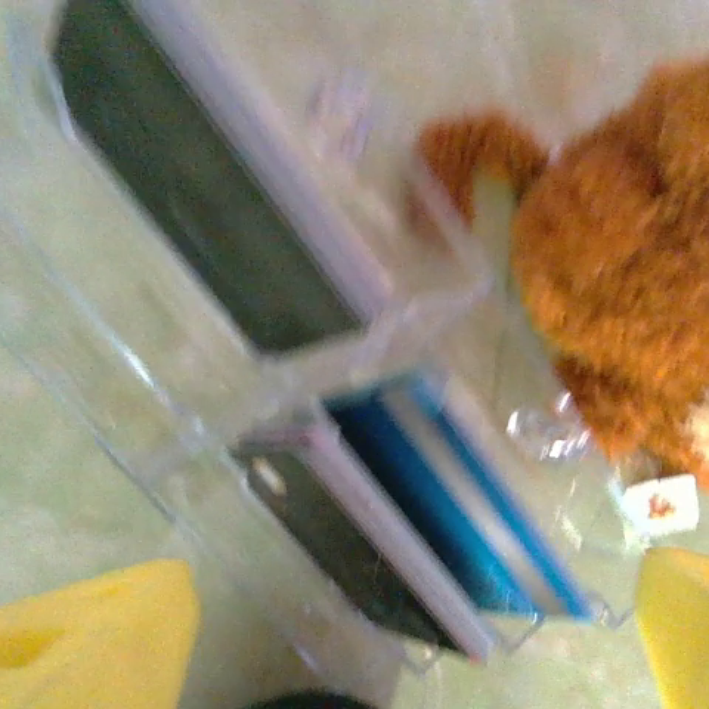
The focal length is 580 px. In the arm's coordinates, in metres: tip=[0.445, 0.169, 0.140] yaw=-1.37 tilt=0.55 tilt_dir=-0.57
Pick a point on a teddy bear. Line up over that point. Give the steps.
Teddy bear: at (683, 262)
Spot straight below the gripper: (327, 492)
Error right in the image ≈ 0.116 m
Error up in the image ≈ 0.060 m
Image right, in the arm's axes = (cos(yaw), sin(yaw)) = (cos(-1.37), sin(-1.37)) = (0.199, -0.980)
Image up, in the arm's axes = (-sin(yaw), cos(yaw)) = (0.980, 0.199)
Move = error right · image right + error up · image up = 0.116 · (0.199, -0.980) + 0.060 · (0.980, 0.199) = (0.082, -0.102) m
Target = tip + move = (0.445, 0.169) + (0.082, -0.102) = (0.527, 0.067) m
Length of the move = √(0.082² + (-0.102)²) = 0.131 m
Lined up already (within 0.02 m)? 0.131 ≥ 0.02, so no
